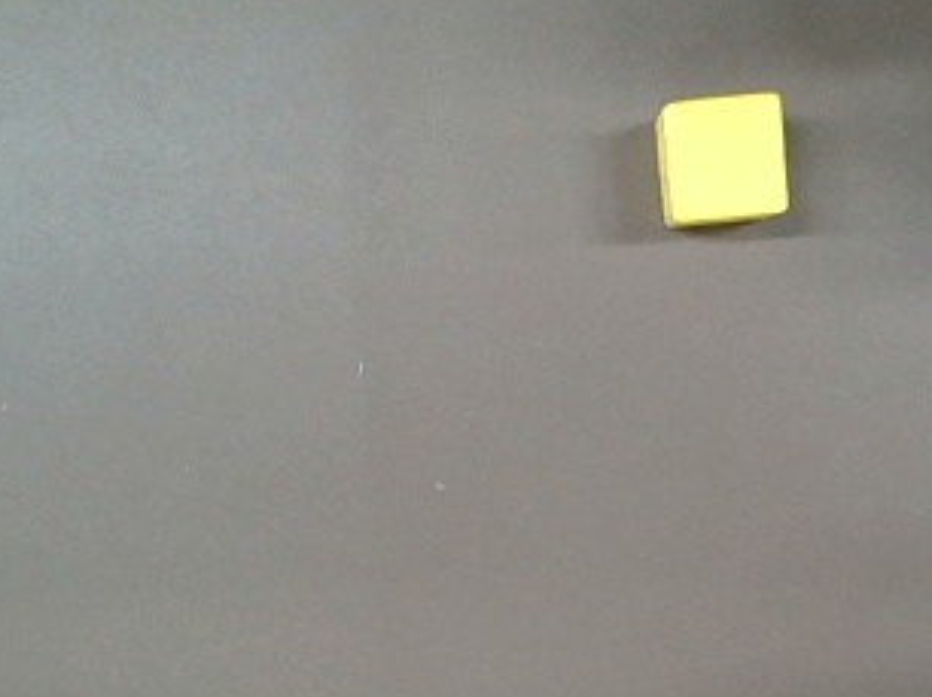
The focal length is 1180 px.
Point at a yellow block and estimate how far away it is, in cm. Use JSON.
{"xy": [720, 147], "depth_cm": 48.9}
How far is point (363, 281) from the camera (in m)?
0.557
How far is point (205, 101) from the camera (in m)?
0.543
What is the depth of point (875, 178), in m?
0.547
